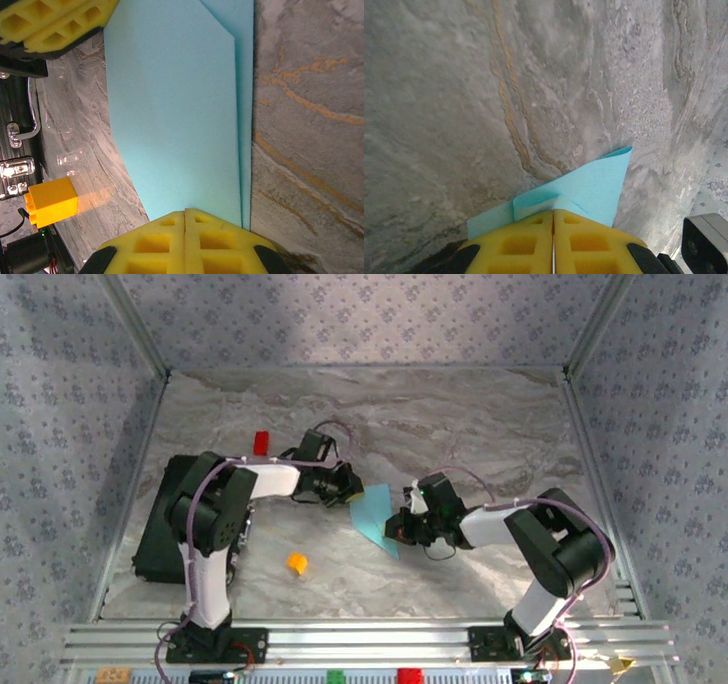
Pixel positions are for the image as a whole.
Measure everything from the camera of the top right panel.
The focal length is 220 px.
Fingertips to the paper near (597, 183): how far? Use inches. Answer in JSON. Answer: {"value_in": 1.3}
